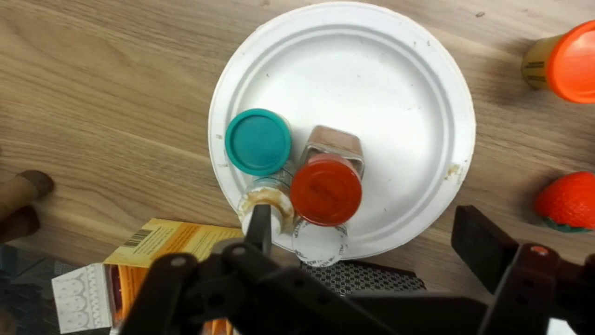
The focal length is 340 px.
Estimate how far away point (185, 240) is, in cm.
31.1
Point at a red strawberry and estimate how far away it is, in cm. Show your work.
Location: (569, 200)
Edges: (564, 175), (564, 227)
Apparent size = 227 - 175 = 52 px
Physical size ~ 4.1 cm
Distance = focal length * physical size / apparent size = 340 * 4.1 / 52 = 26.8 cm
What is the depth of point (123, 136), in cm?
32.7
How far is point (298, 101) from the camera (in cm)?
29.5
